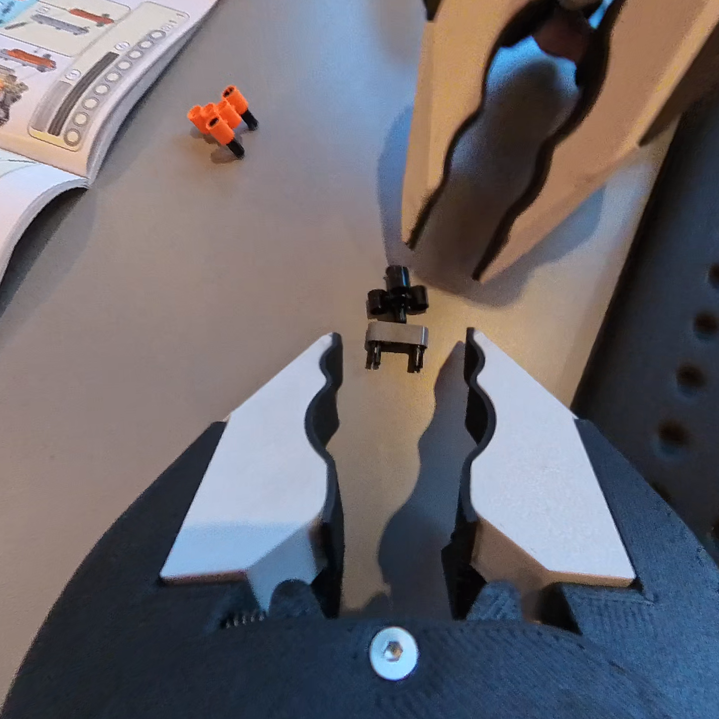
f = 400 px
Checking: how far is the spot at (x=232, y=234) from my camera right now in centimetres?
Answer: about 17.7 centimeters
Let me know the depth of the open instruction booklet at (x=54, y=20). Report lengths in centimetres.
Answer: about 20.8 centimeters
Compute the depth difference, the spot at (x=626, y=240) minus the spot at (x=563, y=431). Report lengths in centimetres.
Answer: about 7.9 centimeters
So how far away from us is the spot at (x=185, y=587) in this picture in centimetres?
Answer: about 6.4 centimeters
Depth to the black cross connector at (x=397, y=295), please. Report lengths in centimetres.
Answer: about 15.6 centimeters
